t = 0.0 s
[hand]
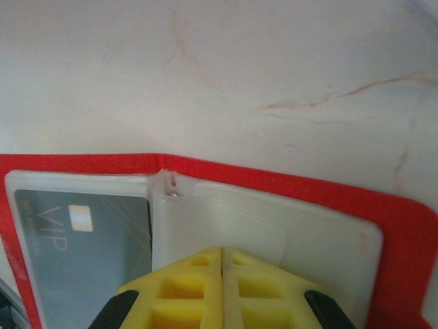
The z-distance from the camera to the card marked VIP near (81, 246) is 103 millimetres.
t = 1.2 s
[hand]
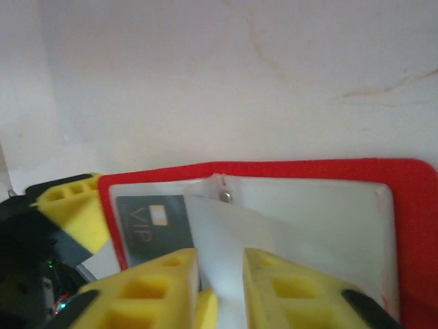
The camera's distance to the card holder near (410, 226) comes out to 82 millimetres.
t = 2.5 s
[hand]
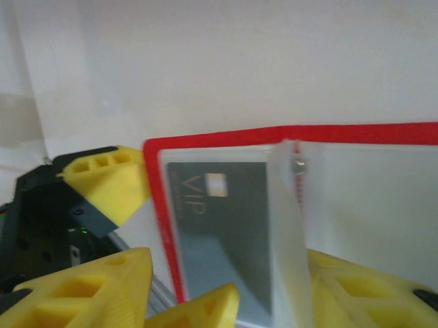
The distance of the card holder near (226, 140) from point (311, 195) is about 50 millimetres.
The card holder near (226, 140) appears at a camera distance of 139 millimetres.
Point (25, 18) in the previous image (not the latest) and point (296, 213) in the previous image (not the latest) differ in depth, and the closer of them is point (296, 213) in the previous image (not the latest).
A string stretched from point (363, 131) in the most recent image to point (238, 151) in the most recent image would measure 44 millimetres.
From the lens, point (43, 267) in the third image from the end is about 110 millimetres away.
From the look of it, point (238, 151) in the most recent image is 104 millimetres from the camera.
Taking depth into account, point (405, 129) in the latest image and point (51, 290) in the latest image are 108 millimetres apart.
